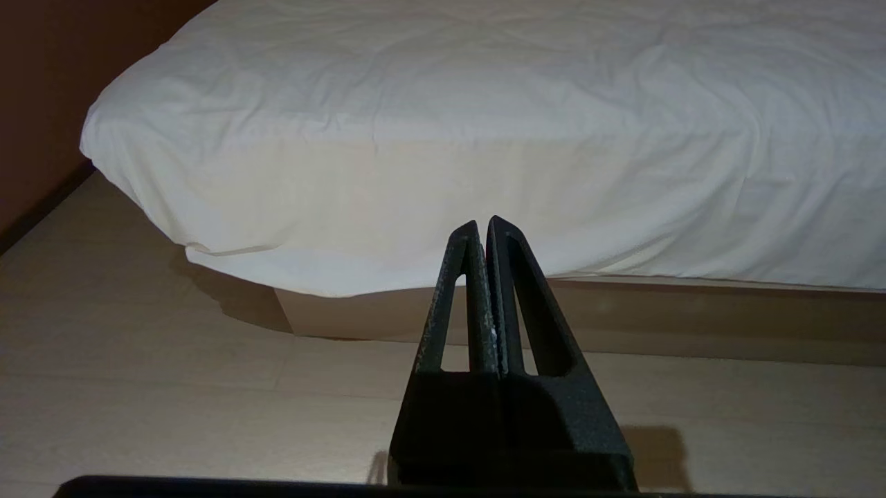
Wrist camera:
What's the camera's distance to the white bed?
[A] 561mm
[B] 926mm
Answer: [A]
